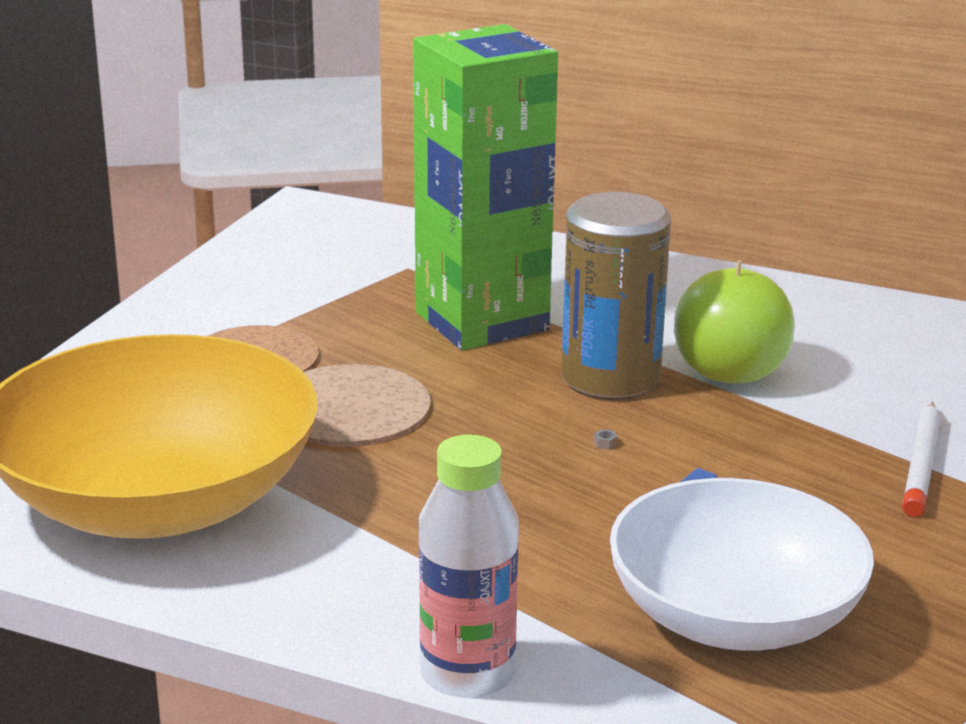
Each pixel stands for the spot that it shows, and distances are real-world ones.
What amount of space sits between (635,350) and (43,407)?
1.212 ft

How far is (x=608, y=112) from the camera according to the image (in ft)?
5.052

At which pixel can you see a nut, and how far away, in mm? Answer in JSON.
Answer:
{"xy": [605, 439], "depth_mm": 1064}

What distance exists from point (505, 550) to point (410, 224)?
60.3 cm

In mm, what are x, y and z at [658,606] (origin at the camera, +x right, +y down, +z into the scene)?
(87, 121, 859)

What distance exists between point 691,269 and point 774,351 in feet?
0.684

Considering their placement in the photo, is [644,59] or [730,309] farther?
[644,59]

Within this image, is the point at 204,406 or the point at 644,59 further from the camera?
the point at 644,59

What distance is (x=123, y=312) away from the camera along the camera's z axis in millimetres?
1233

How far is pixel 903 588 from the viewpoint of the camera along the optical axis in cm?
93.7

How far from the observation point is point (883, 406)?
1.120 metres

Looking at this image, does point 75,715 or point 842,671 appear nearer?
point 842,671

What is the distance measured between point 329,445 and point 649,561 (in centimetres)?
23.4

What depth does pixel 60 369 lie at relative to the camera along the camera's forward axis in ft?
3.433

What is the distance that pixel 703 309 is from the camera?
1111mm

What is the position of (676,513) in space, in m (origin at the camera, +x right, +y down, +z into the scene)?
(0.107, 0.084, 0.955)

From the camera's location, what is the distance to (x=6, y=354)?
56.85 inches

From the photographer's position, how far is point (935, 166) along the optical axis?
1446 millimetres

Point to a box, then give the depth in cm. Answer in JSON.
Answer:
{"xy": [484, 183], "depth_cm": 113.5}
